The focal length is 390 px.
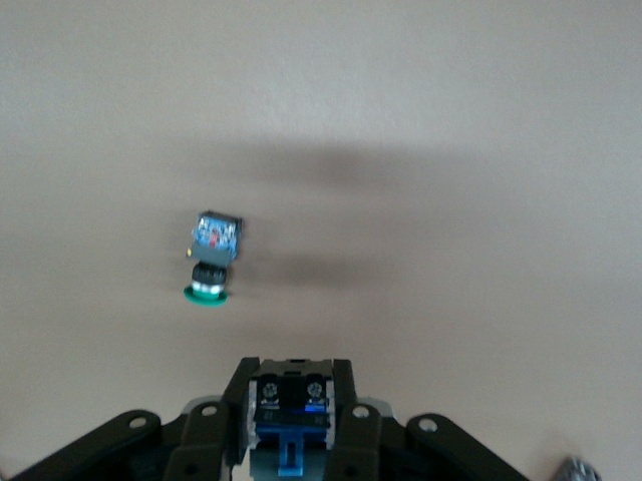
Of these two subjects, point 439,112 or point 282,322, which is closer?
point 439,112

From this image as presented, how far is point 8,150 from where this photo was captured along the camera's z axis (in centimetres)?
33.6

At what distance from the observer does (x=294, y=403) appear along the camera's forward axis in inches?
5.21

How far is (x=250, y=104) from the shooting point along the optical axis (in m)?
0.32

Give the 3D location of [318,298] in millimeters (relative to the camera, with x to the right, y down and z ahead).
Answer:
(-5, 53, 364)

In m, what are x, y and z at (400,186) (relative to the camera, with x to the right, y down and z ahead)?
(0.066, -0.047, 0.334)

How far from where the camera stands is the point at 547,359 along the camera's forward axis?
0.38 meters

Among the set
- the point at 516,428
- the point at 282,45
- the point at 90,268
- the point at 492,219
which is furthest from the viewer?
the point at 516,428

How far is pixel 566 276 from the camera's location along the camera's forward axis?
1.151 feet

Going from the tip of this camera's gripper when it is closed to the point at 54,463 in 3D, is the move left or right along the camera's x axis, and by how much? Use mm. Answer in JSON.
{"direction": "left", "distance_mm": 56}

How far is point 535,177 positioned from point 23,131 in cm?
44.0

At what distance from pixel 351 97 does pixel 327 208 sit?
9.4 cm

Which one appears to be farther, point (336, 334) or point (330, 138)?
point (336, 334)

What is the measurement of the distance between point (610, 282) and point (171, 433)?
1.275ft

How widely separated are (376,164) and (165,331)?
0.843ft

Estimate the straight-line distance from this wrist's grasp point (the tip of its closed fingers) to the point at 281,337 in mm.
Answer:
217

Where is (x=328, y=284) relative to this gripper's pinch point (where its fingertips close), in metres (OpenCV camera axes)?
(0.015, -0.021, 0.196)

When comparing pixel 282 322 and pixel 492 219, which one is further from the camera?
pixel 282 322

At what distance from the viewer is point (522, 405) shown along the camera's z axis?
1.278 ft

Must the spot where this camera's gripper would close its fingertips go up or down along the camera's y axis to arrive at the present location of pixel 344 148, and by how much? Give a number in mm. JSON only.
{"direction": "up", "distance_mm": 138}

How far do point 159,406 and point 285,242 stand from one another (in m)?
0.23

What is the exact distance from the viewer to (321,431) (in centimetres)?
12.7

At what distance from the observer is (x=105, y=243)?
35.6 centimetres

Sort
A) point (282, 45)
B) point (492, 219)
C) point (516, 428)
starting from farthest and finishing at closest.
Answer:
point (516, 428) > point (492, 219) > point (282, 45)

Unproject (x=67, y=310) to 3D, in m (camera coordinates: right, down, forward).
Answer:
(-0.250, 0.067, 0.376)

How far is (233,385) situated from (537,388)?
1.186 ft

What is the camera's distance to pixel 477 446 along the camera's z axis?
0.10m
